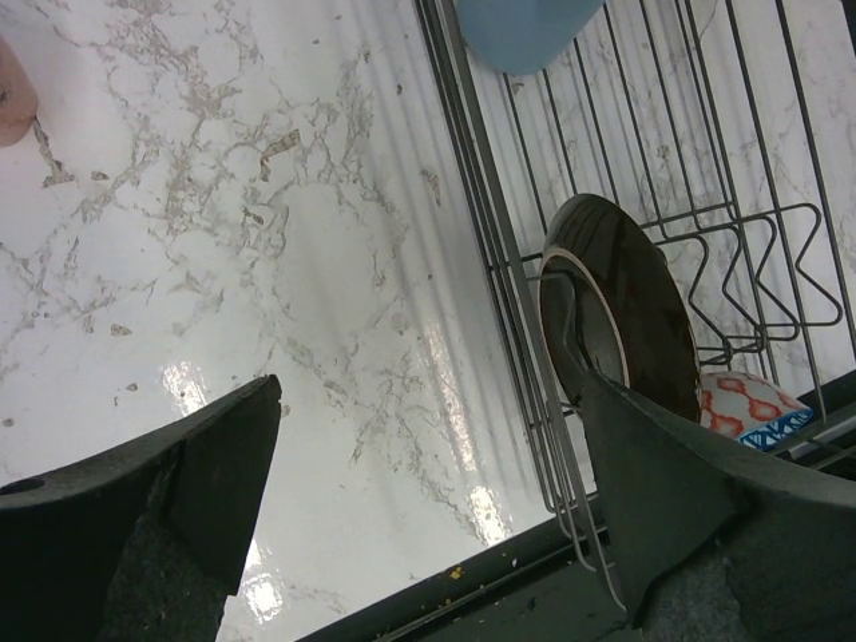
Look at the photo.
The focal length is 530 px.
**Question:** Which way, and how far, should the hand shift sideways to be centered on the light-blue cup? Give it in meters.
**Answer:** Right: 0.051 m

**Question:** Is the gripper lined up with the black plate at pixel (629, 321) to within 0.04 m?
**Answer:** No

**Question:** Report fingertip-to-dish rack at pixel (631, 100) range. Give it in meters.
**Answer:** About 0.345 m

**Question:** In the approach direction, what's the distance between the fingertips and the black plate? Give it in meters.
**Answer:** About 0.071 m

